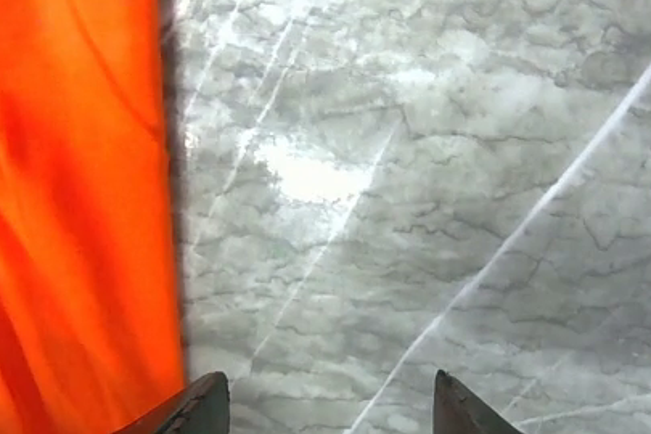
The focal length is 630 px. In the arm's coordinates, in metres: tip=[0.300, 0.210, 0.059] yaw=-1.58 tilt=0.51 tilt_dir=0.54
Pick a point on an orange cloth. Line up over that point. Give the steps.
Orange cloth: pixel (4, 322)
Where the gripper would land: (377, 309)
Error right in the picture ≈ -0.135 m
Error up in the picture ≈ -0.018 m
Picture right, in the arm's axes = (cos(yaw), sin(yaw)) = (cos(-1.58), sin(-1.58)) = (-0.009, -1.000)
Picture up, in the arm's axes = (-sin(yaw), cos(yaw)) = (1.000, -0.009)
Move = error right · picture right + error up · picture up = -0.135 · (-0.009, -1.000) + (-0.018) · (1.000, -0.009) = (-0.017, 0.135) m
Goal = tip + move = (0.300, 0.210) + (-0.017, 0.135) = (0.283, 0.345) m
Length of the move = √((-0.017)² + 0.135²) = 0.136 m
Lined up before moving (within 0.02 m)? 0.136 ≥ 0.02, so no
